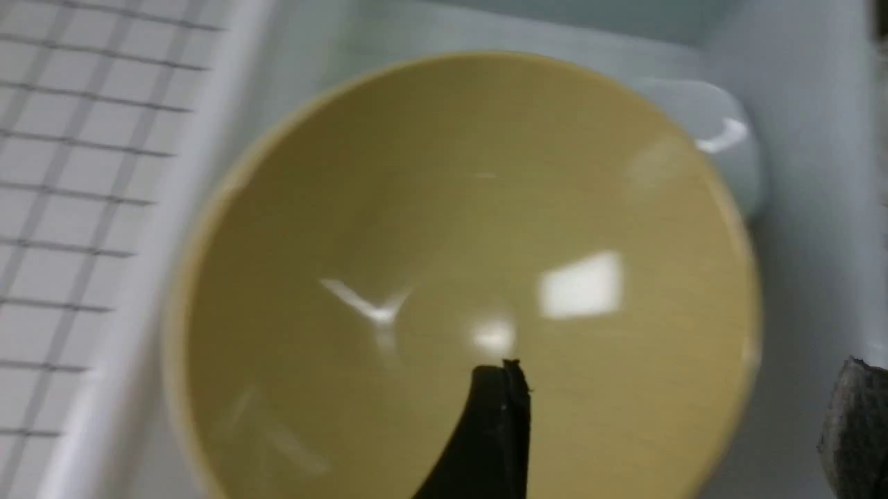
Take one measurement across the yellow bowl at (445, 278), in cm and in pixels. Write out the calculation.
True size ≈ 22.4 cm
Edge pixels: (187, 276), (755, 276)
Size in the image = 755 − 187 = 568 px
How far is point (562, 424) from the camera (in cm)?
28.5
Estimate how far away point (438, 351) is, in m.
0.327
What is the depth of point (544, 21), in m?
0.564
